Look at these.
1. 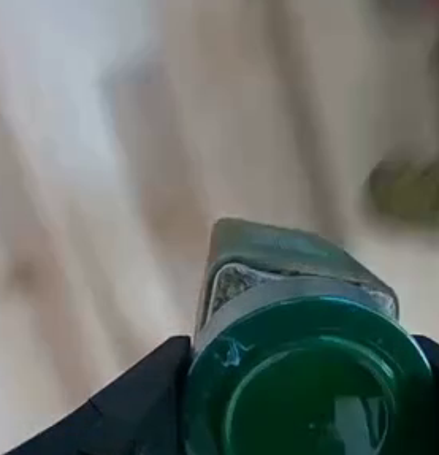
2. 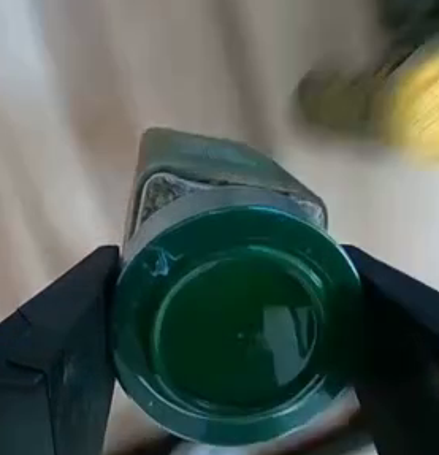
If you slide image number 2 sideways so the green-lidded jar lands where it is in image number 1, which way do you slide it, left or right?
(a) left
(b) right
(b)
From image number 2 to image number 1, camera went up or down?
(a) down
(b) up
(b)
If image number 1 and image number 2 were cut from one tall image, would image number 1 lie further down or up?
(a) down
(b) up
(b)
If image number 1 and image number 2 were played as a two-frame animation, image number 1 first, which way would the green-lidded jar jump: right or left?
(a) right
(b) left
(b)
